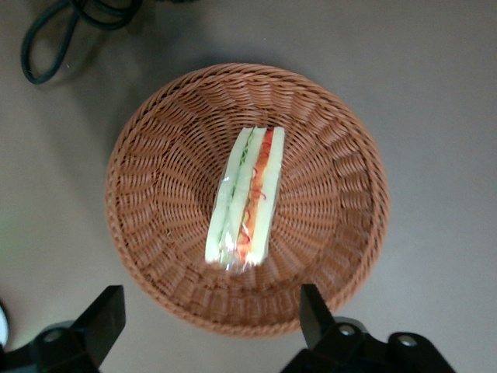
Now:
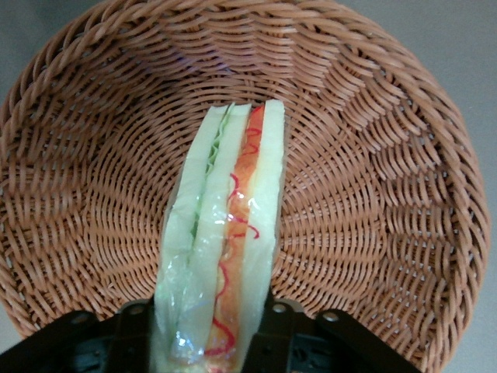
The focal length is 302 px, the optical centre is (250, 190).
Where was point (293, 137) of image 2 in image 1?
[288, 147]
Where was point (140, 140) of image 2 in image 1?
[197, 144]
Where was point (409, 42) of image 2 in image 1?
[359, 96]
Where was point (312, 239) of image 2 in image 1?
[296, 208]
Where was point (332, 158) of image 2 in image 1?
[311, 161]
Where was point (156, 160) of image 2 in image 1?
[205, 156]
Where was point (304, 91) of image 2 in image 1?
[296, 121]
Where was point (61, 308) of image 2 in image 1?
[141, 243]
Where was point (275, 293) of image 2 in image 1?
[272, 241]
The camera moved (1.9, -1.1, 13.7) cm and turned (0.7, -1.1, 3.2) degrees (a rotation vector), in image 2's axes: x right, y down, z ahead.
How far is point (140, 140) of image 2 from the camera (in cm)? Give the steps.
Same point in image 1: (197, 144)
Lens distortion: small
Corrected for the turn = (197, 144) rotated by (-0.7, 1.1, -3.2) degrees = (201, 151)
Shift in x = 201 - 140 = 61 px
Pixels from centre = 201 - 250 = -49 px
Depth = (focal length * move right - pixels from centre * move ahead) / shift = (302 * 1.9 - (-49) * 13.7) / 61 = (573.8 - (-671.3)) / 61 = 1245.1 / 61 = 20.4 cm
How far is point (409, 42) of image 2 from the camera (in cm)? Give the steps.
Same point in image 1: (359, 96)
Lens distortion: small
Corrected for the turn = (359, 96) rotated by (-0.7, 1.1, -3.2) degrees = (360, 93)
Shift in y = 93 - 42 = 51 px
Pixels from centre = 93 - 190 = -97 px
Depth = (focal length * move down - pixels from centre * move ahead) / shift = (302 * (-1.1) - (-97) * 13.7) / 51 = (-332.2 - (-1328.9)) / 51 = 996.7 / 51 = 19.5 cm
